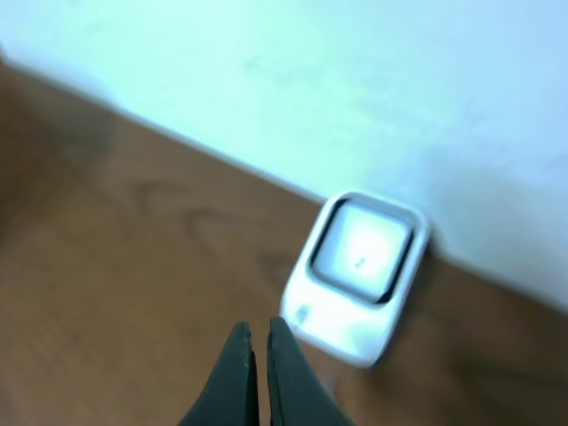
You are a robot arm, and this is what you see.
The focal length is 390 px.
Compare the depth of pixel [73, 102] and pixel [130, 154]. Which is farther?
pixel [73, 102]
Which is farther away in this picture, pixel [507, 39] or pixel [12, 256]?
pixel [12, 256]
I'm checking: pixel [37, 245] further than 30 cm from the camera?
yes
Depth reading at pixel [24, 236] in centimetres?
42.2 cm
the depth at pixel [51, 173] in centimetres?
48.9 cm
What's the distance between pixel [130, 154] and pixel [24, 236] in centimetres?
16.8 cm
